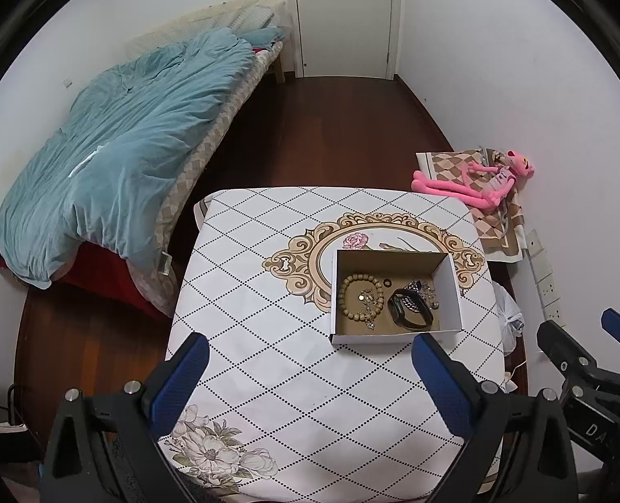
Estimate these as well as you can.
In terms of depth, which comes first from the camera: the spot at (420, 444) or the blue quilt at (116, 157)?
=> The spot at (420, 444)
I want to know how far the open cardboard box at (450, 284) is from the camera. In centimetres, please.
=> 32.7 centimetres
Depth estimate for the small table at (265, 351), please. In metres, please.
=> 0.348 metres
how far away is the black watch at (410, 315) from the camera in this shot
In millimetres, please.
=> 363 millimetres
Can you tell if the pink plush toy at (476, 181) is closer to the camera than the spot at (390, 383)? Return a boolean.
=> False
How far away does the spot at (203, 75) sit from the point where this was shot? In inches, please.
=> 28.5 inches
